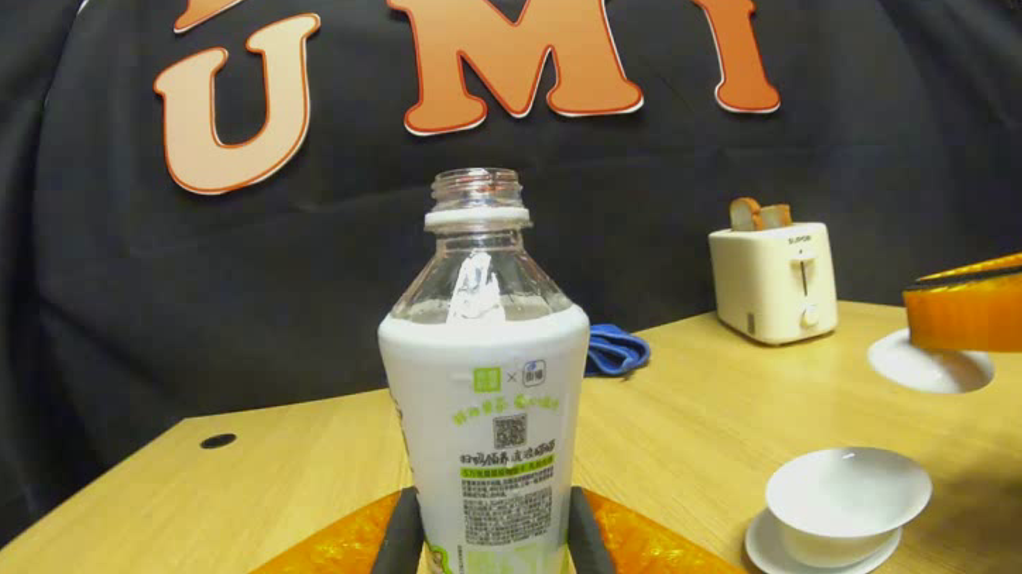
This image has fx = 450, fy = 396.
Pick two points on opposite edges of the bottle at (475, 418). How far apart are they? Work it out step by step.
Real size ≈ 4.6 cm
Edge pixels: (400, 418), (575, 418)
Apparent size = 575 - 400 = 175 px
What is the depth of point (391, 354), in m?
0.11
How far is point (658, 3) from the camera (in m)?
0.56
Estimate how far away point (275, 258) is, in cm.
58.0
